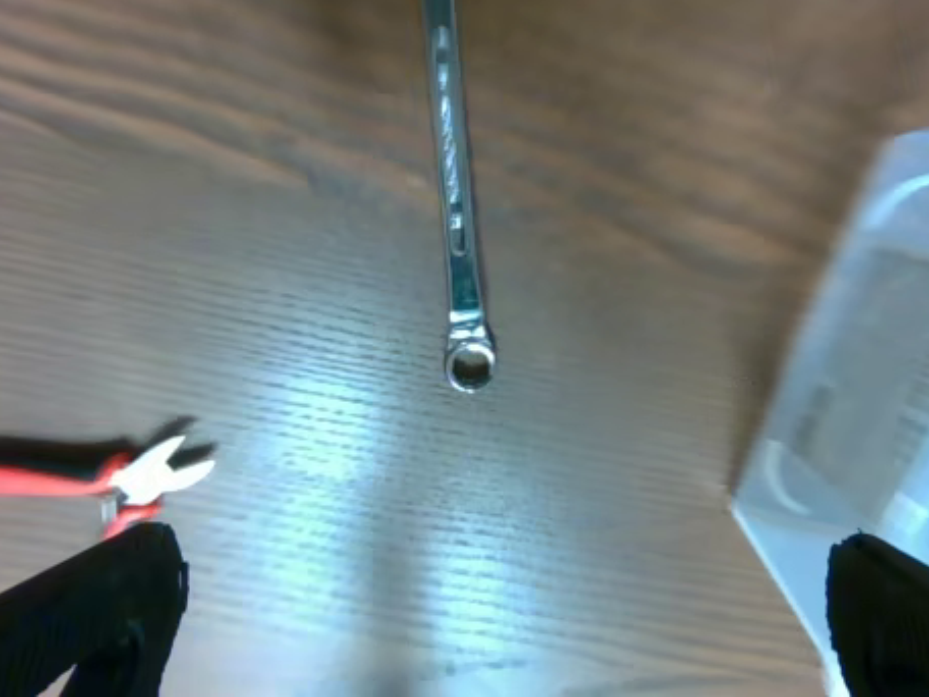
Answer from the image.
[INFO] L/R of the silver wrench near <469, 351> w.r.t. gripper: left
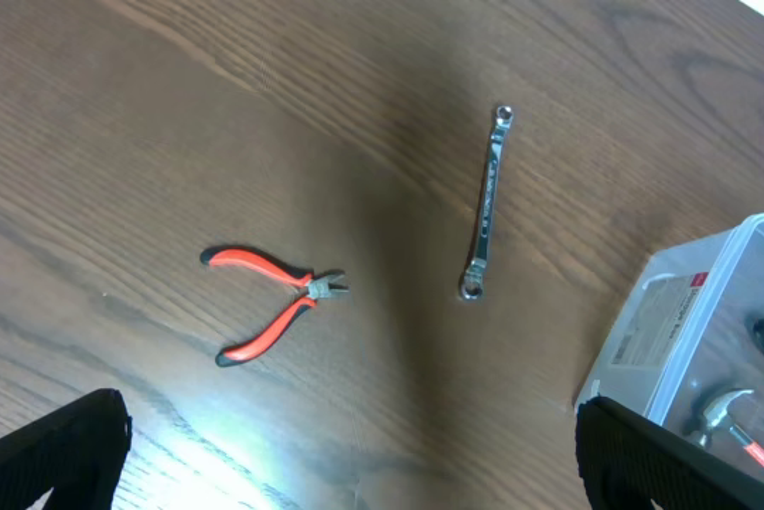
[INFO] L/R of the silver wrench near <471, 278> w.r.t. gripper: right
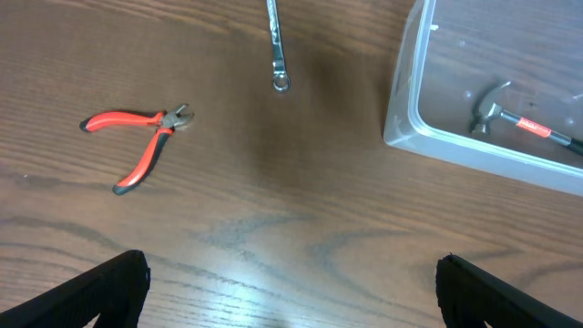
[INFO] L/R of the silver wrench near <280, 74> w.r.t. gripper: left
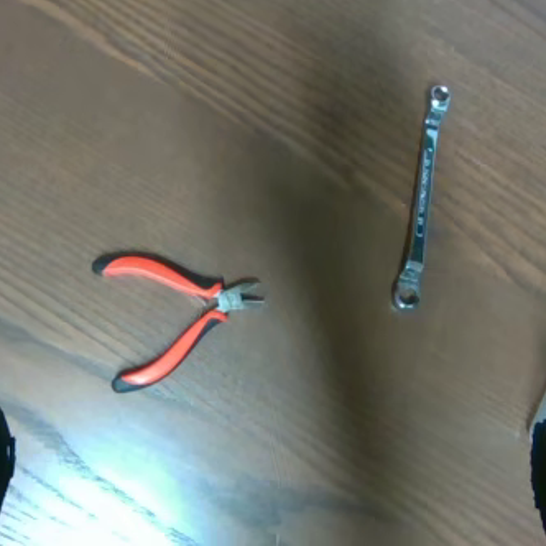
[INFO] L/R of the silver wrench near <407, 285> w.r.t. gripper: right
